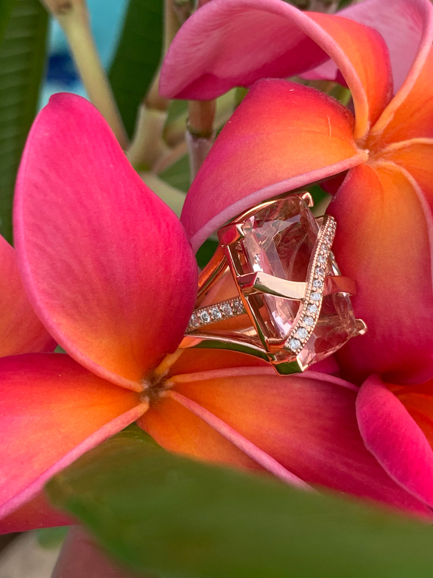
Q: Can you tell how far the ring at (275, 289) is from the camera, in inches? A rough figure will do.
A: Maybe 4 in.
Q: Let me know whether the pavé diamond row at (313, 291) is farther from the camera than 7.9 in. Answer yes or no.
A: no
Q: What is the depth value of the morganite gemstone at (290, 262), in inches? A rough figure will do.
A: Approximately 4 in.
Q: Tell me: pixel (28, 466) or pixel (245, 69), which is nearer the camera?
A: Pixel (28, 466) is the nearer one.
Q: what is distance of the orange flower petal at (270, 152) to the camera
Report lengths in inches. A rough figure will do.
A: Somewhere near 4 in.
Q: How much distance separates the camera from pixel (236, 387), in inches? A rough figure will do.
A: Somewhere near 4 in.
